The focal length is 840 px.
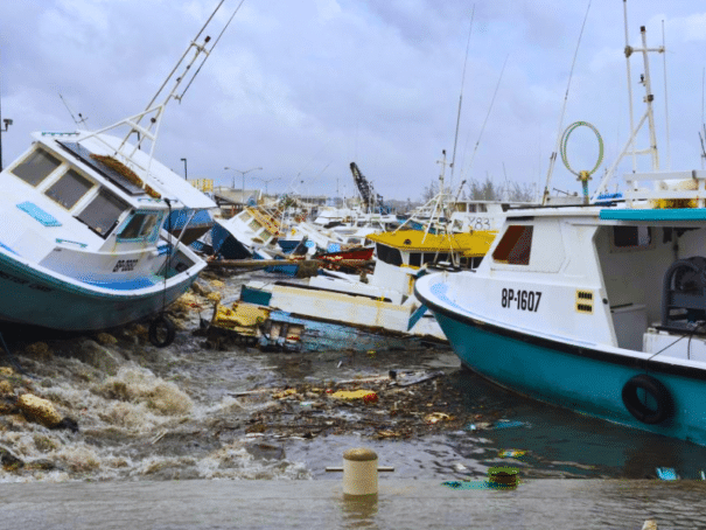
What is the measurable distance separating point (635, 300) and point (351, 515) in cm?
740

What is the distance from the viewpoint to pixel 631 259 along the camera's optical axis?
11.7 meters

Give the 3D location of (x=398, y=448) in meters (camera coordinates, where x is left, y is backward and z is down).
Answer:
(-0.52, -9.76, 2.13)

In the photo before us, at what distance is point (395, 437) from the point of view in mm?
10232

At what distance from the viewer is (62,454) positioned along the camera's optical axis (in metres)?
8.90

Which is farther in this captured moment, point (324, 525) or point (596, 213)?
point (596, 213)

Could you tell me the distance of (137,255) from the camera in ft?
51.2

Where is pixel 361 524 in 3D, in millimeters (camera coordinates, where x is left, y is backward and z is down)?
(-50, -5318, 1640)

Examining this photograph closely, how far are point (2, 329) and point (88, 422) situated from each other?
310 cm

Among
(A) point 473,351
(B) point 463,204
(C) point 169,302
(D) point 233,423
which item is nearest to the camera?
(D) point 233,423

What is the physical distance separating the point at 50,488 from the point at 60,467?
94.0 inches

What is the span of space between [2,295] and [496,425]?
727cm

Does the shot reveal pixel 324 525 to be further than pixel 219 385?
No

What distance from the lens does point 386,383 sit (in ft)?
44.3

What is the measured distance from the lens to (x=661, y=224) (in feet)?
32.3

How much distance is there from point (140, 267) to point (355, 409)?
6.43 metres

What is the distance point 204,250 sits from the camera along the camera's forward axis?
133ft

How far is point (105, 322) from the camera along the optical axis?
48.7 ft

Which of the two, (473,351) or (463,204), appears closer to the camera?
(473,351)

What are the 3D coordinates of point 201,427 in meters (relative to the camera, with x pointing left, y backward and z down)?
(1.93, -10.63, 2.07)

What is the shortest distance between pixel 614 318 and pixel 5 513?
8245mm

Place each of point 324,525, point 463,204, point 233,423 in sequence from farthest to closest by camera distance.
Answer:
1. point 463,204
2. point 233,423
3. point 324,525

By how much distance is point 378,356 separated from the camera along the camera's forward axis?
16321mm
